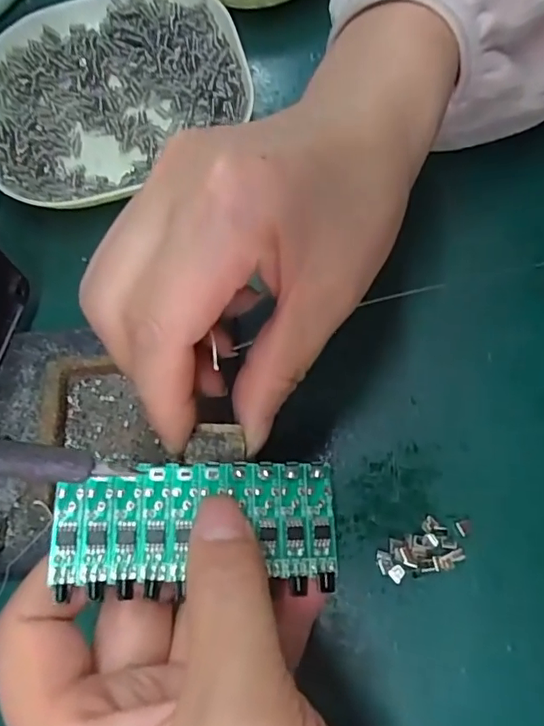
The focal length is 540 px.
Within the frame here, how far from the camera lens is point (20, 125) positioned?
28.6 centimetres

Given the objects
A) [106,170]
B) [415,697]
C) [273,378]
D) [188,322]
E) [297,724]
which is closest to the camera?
[297,724]

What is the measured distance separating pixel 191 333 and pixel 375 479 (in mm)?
112

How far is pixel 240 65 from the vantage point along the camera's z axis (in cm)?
27.5

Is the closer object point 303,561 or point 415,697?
point 303,561

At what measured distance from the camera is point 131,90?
294 millimetres

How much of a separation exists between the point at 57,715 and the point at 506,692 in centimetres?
14.8

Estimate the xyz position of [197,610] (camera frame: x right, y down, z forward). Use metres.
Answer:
(-0.017, 0.058, 0.126)

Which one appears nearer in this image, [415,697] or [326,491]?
[326,491]

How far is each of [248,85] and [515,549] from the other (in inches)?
9.54

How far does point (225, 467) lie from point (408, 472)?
0.09 m

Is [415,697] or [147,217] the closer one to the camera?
[147,217]

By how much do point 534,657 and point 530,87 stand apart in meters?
0.22

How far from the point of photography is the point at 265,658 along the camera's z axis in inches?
4.72

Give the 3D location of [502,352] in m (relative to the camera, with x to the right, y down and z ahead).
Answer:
(0.099, -0.005, 0.234)

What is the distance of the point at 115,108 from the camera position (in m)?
0.29

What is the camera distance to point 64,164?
0.917ft

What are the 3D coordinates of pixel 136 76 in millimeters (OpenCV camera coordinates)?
(-76, -160, 295)

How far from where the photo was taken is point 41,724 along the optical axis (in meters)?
0.12

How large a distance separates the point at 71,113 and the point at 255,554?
0.26 meters

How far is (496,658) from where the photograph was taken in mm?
191

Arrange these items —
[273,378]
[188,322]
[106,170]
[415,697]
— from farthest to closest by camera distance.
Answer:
[106,170]
[415,697]
[273,378]
[188,322]

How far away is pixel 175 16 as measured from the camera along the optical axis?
0.985 ft
